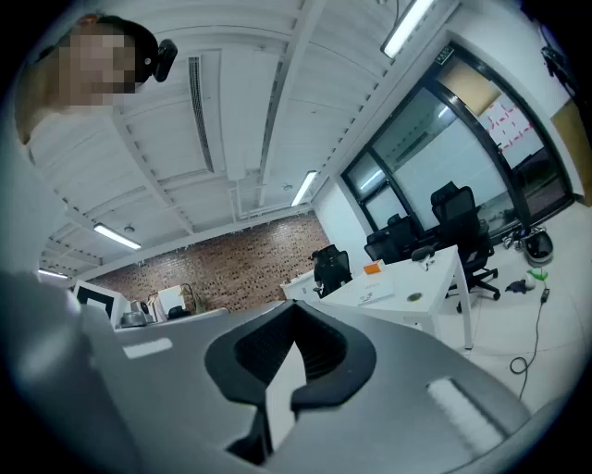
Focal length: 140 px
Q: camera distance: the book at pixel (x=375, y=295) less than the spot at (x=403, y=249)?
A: yes
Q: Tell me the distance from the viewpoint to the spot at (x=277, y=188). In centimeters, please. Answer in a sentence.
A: The depth of the spot at (x=277, y=188) is 319.0 centimeters.
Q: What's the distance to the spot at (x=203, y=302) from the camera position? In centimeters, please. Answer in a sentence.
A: The spot at (x=203, y=302) appears at a camera distance of 250.4 centimeters.
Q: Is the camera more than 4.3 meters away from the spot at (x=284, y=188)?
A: no
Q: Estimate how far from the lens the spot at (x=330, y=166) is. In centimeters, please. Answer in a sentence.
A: The camera is separated from the spot at (x=330, y=166) by 295.5 centimeters.
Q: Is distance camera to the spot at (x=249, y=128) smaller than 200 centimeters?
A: yes
